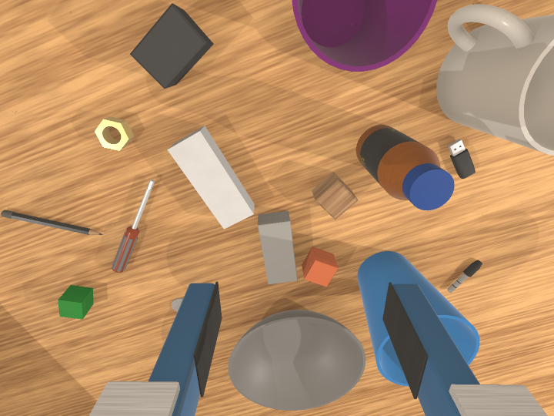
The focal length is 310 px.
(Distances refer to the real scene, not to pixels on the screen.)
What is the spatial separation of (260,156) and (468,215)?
0.239 meters

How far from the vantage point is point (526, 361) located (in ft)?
1.502

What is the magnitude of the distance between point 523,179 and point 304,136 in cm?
23.9

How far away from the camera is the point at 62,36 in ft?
0.842

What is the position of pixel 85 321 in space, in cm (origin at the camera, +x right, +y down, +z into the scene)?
(-24.2, 14.3, 39.3)

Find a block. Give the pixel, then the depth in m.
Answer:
[212, 177], 0.290 m

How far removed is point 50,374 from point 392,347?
0.457 metres

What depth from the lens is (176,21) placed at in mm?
221

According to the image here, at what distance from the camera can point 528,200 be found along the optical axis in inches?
13.39

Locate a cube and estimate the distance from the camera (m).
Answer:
(334,196), 0.297 m

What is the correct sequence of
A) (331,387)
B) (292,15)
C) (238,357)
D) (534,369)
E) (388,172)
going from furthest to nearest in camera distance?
(534,369)
(331,387)
(238,357)
(292,15)
(388,172)

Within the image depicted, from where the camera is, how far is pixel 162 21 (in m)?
0.221

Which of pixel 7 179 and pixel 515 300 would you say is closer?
pixel 7 179

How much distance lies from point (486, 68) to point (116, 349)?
1.650 feet

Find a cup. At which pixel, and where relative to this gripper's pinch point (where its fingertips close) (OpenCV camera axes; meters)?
(362, 29), offset (0.056, -0.190, 0.096)

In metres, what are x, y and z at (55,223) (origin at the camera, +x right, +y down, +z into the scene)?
(-0.231, 0.016, 0.325)

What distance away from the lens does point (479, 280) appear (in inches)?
15.24

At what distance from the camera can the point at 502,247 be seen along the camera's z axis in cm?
36.6

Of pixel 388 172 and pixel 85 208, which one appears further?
pixel 85 208

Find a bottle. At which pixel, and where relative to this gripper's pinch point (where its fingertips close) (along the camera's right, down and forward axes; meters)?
(405,167), offset (0.079, -0.075, 0.066)

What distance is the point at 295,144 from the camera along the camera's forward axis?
303mm
